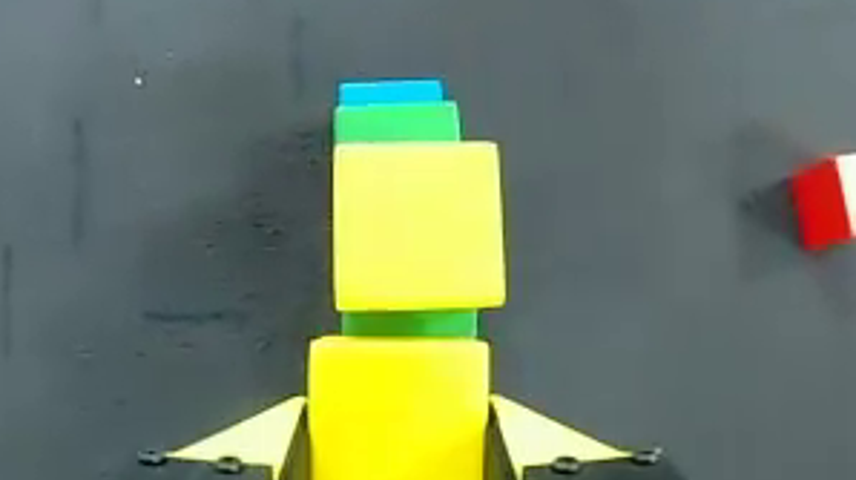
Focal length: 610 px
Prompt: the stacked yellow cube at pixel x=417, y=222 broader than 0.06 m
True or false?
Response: false

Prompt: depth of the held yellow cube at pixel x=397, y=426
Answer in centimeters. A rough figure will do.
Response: roughly 10 cm

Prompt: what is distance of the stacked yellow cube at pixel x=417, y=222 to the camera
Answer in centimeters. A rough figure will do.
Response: roughly 11 cm

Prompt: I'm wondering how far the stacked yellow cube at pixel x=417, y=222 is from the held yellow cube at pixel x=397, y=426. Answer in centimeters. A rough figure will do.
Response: roughly 4 cm

